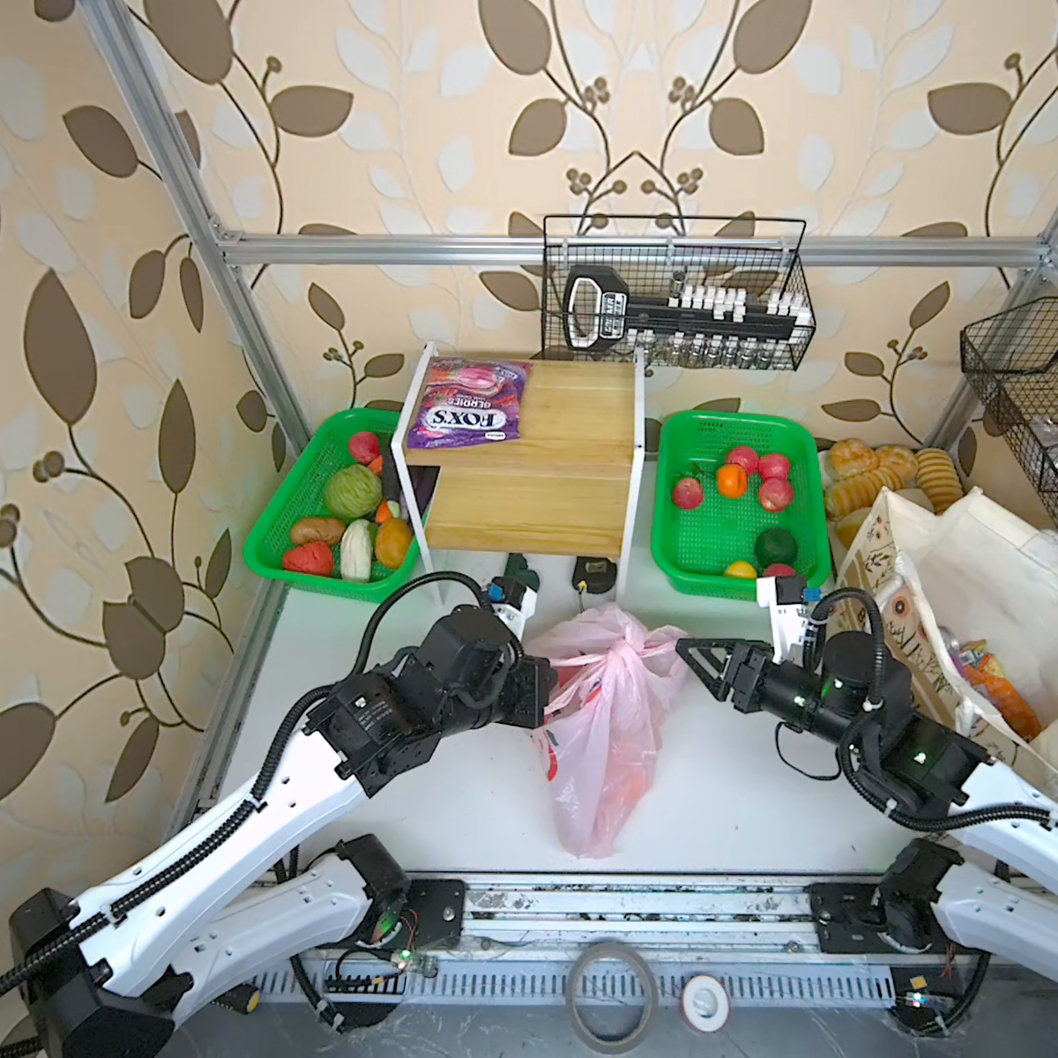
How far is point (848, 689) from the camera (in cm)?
55.3
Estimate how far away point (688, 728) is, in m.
0.877
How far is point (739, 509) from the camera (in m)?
1.146
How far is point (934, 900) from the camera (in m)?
0.629
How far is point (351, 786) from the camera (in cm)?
47.7
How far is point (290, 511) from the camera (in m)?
1.060
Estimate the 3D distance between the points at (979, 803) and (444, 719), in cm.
44.3
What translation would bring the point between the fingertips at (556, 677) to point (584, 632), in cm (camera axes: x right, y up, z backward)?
3.2, 4.4, -4.2
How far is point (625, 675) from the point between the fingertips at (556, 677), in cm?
8.7
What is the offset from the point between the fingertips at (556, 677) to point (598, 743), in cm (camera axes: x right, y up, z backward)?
4.6, -6.1, 4.3
